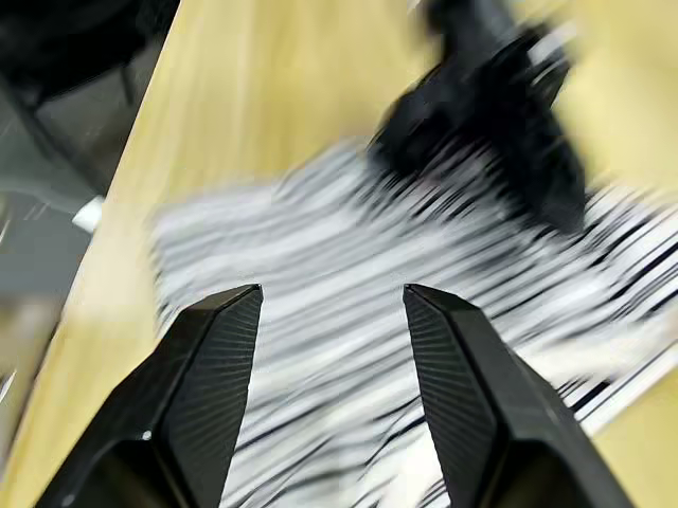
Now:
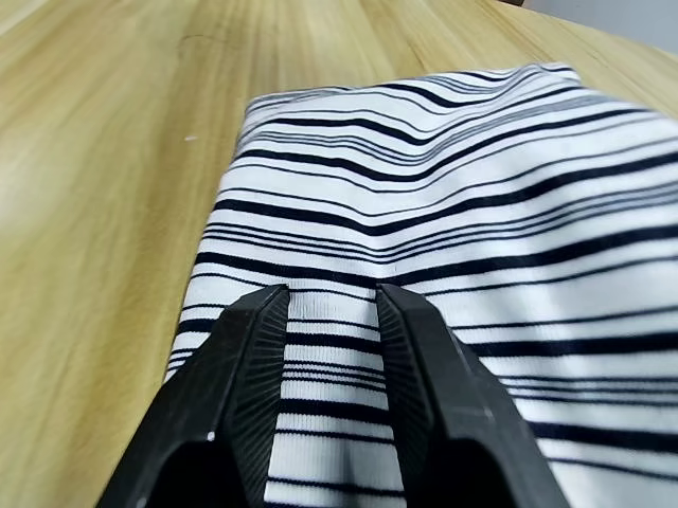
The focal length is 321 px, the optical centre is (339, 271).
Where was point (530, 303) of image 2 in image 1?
moved
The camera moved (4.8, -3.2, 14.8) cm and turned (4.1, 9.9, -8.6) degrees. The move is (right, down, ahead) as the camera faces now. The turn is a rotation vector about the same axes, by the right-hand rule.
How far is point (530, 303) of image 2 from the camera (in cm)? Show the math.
Match in image 1: it moved, so can't triangulate
Depth ≈ 9.4 cm
